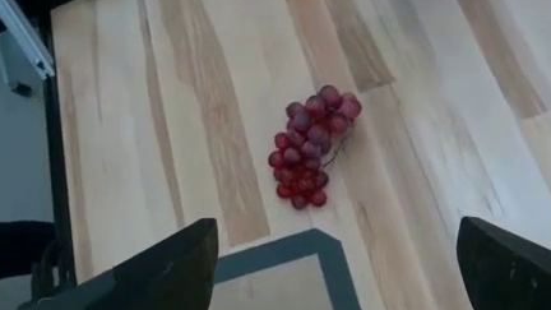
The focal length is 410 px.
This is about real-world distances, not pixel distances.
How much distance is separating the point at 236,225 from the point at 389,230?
15.9cm

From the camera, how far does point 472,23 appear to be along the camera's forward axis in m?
0.43

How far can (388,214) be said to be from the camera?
1.306ft

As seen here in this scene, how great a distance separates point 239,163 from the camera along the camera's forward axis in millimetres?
461

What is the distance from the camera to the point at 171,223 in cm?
46.3

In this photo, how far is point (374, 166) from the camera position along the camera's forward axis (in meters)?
0.42

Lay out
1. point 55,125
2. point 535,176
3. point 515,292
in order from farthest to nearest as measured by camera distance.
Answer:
point 55,125 > point 535,176 > point 515,292

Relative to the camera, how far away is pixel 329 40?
47.2 centimetres

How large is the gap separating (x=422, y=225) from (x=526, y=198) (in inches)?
3.80

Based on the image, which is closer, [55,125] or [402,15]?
[402,15]

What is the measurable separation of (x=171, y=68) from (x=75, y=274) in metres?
0.27

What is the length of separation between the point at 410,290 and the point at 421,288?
0.01m

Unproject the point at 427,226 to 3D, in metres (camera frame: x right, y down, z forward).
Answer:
(0.146, 0.068, 0.384)

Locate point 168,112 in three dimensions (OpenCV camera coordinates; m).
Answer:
(-0.127, -0.050, 0.508)

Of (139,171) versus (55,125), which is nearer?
(139,171)

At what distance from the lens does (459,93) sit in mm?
411

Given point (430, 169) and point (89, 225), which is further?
point (89, 225)

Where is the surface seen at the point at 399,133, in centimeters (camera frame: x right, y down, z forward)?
(12.8, -2.2, 41.8)

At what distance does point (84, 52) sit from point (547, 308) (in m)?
0.61

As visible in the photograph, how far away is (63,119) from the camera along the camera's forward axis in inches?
21.81

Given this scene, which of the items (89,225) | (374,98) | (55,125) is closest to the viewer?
(374,98)

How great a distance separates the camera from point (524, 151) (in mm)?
377

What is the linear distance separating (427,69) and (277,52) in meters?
0.17
